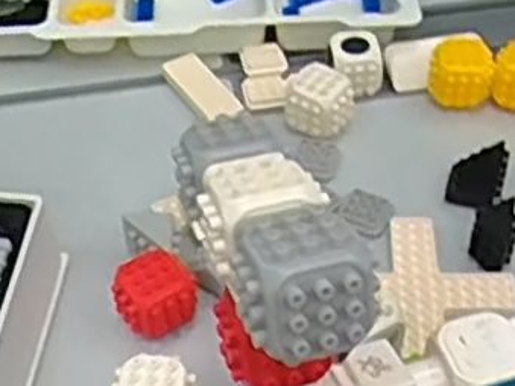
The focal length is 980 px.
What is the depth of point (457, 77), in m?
0.582
